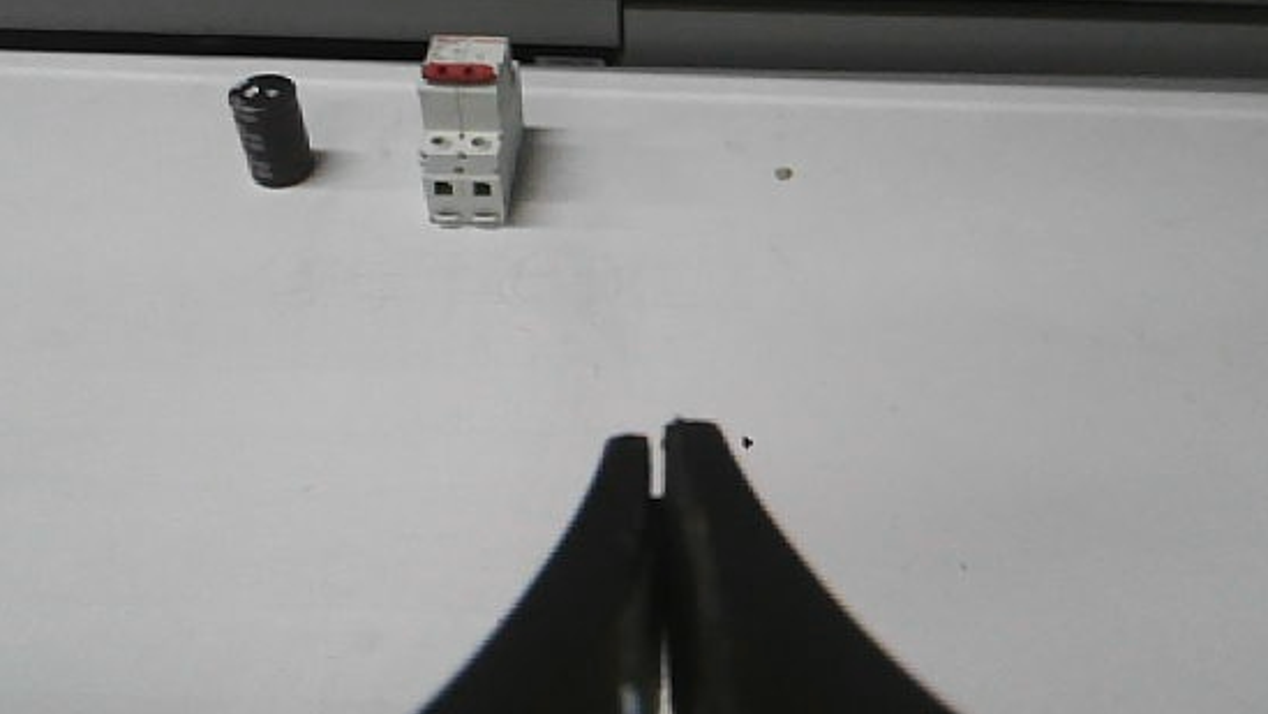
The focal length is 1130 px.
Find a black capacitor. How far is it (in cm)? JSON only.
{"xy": [269, 112], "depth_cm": 51.3}
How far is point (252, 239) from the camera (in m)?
0.512
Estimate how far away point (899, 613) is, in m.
0.373
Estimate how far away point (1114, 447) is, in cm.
42.8
